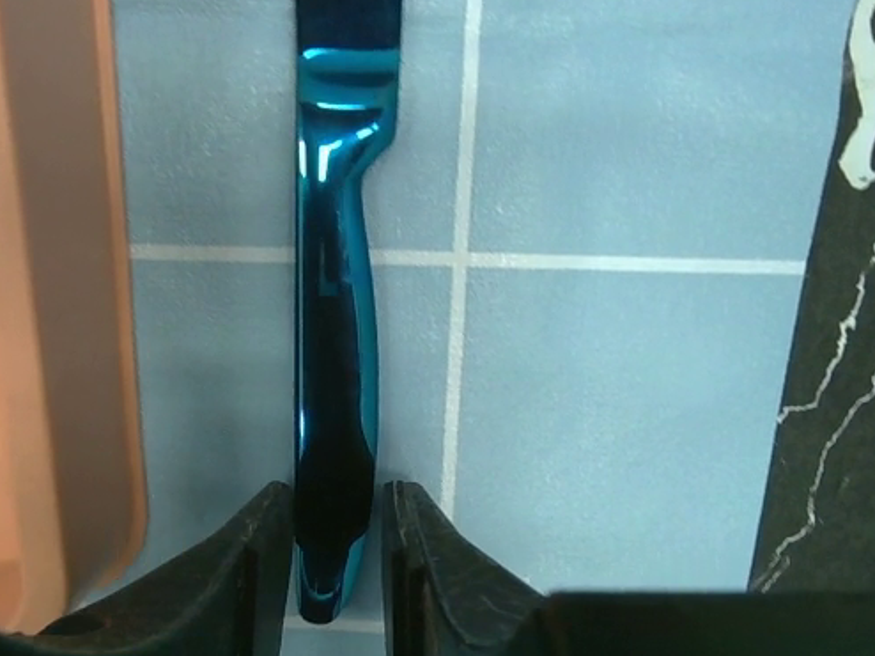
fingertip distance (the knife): 9.1 cm
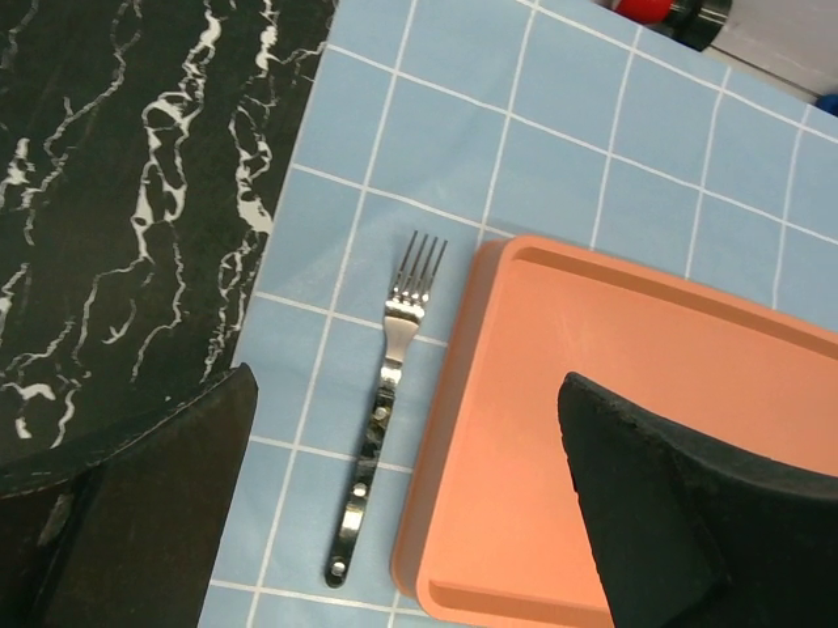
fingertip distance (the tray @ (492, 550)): 20.8 cm
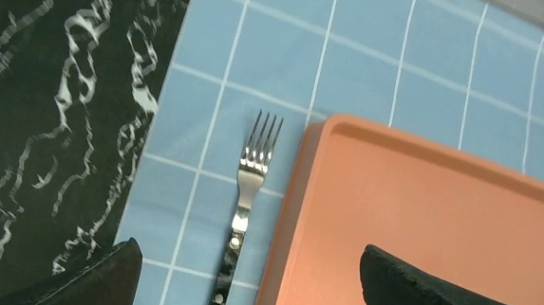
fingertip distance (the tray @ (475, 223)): 29.2 cm
